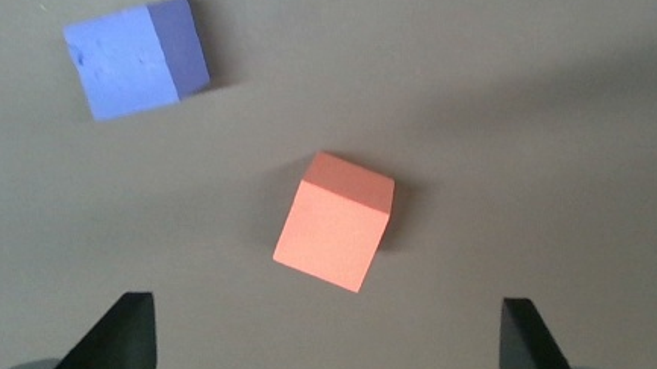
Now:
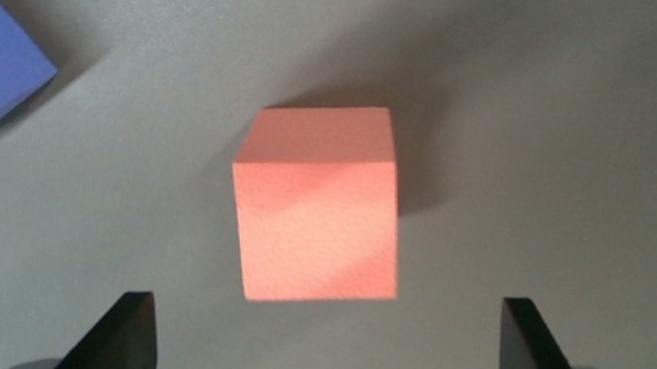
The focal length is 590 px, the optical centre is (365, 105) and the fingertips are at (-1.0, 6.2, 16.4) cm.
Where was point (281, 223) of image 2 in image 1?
[312, 223]
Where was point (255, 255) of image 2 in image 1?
[290, 235]
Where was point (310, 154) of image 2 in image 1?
[342, 189]
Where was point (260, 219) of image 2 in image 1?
[301, 216]
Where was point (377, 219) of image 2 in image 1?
[366, 242]
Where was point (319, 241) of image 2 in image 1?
[329, 242]
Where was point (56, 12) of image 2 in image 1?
[227, 48]
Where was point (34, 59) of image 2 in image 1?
[202, 70]
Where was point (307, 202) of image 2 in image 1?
[331, 217]
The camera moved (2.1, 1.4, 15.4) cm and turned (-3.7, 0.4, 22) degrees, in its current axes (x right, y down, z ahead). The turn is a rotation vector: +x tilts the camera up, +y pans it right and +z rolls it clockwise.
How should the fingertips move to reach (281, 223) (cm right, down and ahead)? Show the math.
Same point in image 1: (312, 223)
Lens distortion: small
With the camera's turn undone = (312, 223) rotated by (3.7, -0.4, -22) degrees = (349, 197)
Shift in x = 349 - 281 = 68 px
Pixels from centre = 349 - 365 = -16 px
Depth = (focal length * move right - pixels from centre * move ahead) / shift = (590 * 2.1 - (-16) * 15.4) / 68 = (1239 - (-246.4)) / 68 = 1485.4 / 68 = 21.8 cm
Right of the camera = (x - centre x) * depth / focal length = (281 - 365) * 21.8 / 590 = -3.1 cm
Down from the camera = (y - centre y) * depth / focal length = (223 - 105) * 21.8 / 590 = 4.4 cm
Offset = (right, down, depth) - fingertips = (-3.1, 4.4, 21.8) - (-1.0, 6.2, 16.4) = (-2.1, -1.8, 5.4) cm
Between the fingers? no
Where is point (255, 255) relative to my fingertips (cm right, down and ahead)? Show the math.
Same point in image 1: (290, 235)
Lens distortion: small
With the camera's turn undone = (290, 235) rotated by (3.7, -0.4, -22) degrees = (333, 216)
Shift in x = 333 - 255 = 78 px
Pixels from centre = 333 - 365 = -32 px
Depth = (focal length * move right - pixels from centre * move ahead) / shift = (590 * 2.1 - (-32) * 15.4) / 78 = (1239 - (-492.8)) / 78 = 1731.8 / 78 = 22.2 cm
Right of the camera = (x - centre x) * depth / focal length = (255 - 365) * 22.2 / 590 = -4.1 cm
Down from the camera = (y - centre y) * depth / focal length = (255 - 105) * 22.2 / 590 = 5.6 cm
Offset = (right, down, depth) - fingertips = (-4.1, 5.6, 22.2) - (-1.0, 6.2, 16.4) = (-3.1, -0.6, 5.8) cm
Between the fingers? no
